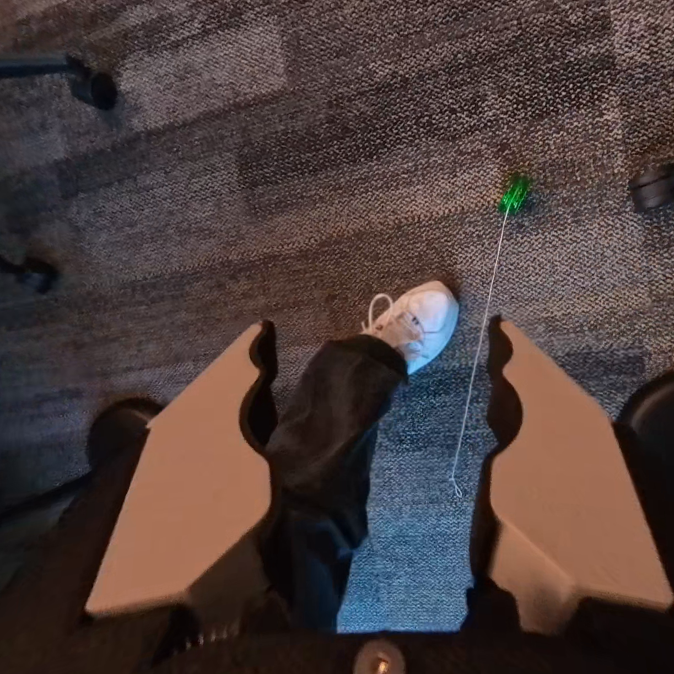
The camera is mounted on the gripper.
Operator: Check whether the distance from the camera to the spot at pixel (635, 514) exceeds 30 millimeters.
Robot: yes
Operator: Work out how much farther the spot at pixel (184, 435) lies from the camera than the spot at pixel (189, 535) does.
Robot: 21 millimeters
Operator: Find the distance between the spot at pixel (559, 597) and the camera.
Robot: 58 millimeters
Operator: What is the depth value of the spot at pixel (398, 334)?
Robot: 670 millimeters
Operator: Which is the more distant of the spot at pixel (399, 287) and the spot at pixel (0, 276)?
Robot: the spot at pixel (0, 276)
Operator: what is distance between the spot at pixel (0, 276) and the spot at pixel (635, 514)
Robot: 1231 millimeters
